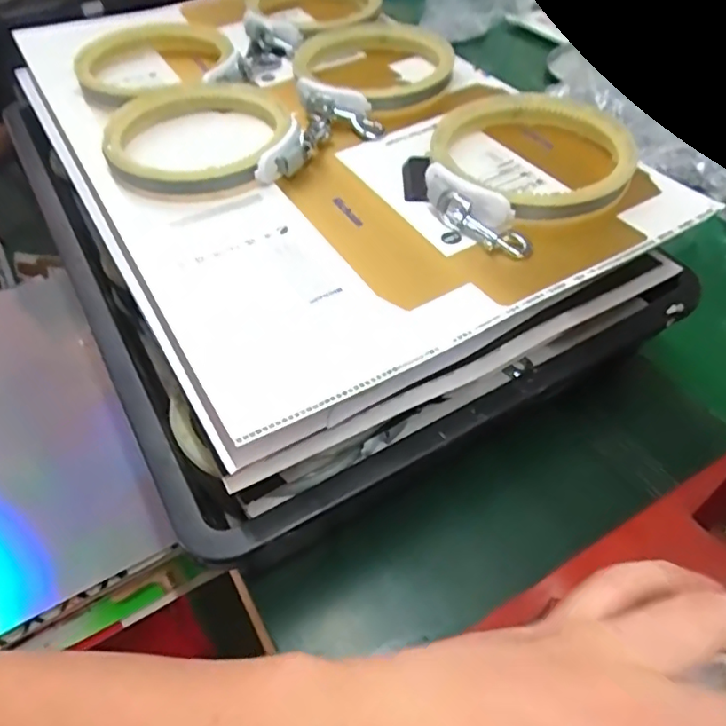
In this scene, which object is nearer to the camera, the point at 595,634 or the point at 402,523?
the point at 595,634

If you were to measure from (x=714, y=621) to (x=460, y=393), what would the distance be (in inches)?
7.00

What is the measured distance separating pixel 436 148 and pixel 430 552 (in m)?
0.258

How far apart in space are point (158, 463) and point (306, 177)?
0.670 feet

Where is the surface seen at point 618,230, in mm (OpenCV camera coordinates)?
(148, -77, 335)

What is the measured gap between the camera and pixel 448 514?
1.239ft

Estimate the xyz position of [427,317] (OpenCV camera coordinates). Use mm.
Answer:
(32, -23, 292)

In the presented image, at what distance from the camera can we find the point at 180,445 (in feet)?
1.084

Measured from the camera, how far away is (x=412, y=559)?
0.373m

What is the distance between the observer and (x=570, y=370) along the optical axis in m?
0.344

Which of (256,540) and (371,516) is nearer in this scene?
(256,540)

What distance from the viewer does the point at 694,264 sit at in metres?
0.725

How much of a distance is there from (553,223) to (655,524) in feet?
0.572

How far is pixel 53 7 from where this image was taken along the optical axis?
2.487 feet

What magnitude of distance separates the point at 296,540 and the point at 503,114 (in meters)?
0.316

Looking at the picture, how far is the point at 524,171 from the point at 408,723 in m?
0.320

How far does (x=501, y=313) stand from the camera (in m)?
0.289

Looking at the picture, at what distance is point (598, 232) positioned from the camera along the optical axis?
0.335 m

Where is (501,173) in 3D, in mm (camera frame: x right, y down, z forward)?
(90, -122, 374)

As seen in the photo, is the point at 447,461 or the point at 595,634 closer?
the point at 595,634

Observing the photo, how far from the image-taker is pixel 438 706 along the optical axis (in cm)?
17.8

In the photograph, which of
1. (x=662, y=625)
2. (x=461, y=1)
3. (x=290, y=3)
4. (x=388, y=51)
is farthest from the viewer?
(x=461, y=1)

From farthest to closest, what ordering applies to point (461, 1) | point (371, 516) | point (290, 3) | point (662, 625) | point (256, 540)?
point (461, 1)
point (290, 3)
point (371, 516)
point (256, 540)
point (662, 625)
